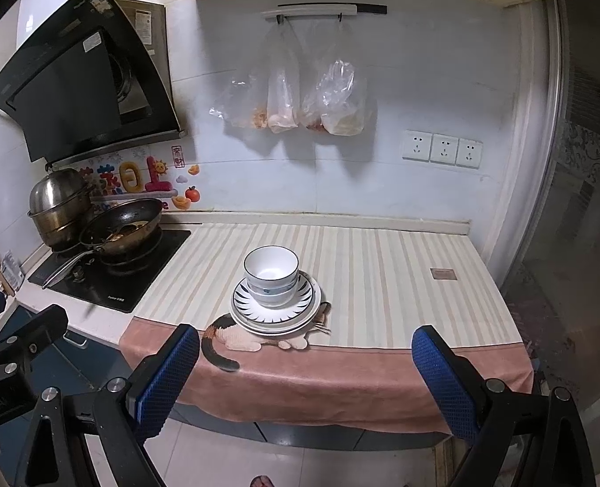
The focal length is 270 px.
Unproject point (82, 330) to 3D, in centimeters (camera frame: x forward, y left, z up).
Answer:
(55.5, 60.5, -23.4)

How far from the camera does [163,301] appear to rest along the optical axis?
0.664 meters

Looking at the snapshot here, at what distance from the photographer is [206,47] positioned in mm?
641

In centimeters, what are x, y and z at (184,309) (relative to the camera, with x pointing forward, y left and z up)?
(64.3, 29.5, -16.5)

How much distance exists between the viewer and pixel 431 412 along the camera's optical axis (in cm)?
47.1

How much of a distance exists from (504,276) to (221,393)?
0.912m

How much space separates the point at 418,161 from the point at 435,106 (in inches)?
7.35

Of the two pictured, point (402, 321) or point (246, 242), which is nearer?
point (402, 321)

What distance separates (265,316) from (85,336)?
1.770 ft

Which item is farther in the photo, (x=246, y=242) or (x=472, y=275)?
(x=246, y=242)

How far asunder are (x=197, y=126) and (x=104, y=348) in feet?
2.472

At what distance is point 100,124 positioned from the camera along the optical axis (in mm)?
566

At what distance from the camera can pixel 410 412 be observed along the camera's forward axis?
1.588ft

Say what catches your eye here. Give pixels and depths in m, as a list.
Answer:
- wok (123, 226): 0.858 m

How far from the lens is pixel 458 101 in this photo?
645 millimetres

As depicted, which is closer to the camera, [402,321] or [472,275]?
[402,321]

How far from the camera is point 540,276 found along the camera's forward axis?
58.6cm

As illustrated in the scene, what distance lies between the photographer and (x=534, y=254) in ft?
2.040
